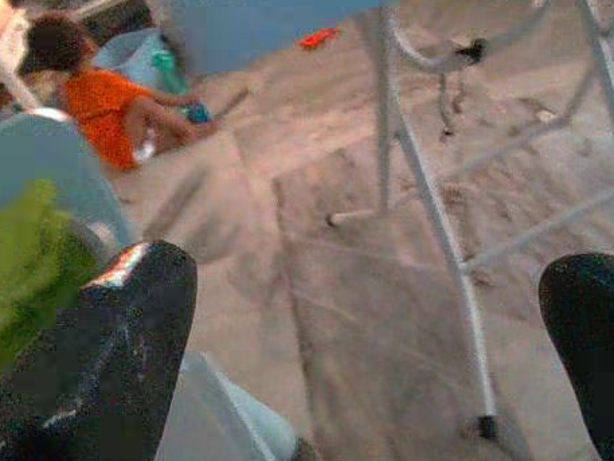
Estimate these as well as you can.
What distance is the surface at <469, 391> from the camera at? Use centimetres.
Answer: I'd say 84.2 cm.
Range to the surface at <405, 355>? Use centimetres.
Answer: That's 92.3 cm.
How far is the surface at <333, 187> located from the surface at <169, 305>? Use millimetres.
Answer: Close to 1225 mm.
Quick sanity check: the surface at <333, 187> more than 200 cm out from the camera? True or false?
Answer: False
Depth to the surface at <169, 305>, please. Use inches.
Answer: The depth is 3.4 in.
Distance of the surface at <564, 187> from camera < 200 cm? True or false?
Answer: True
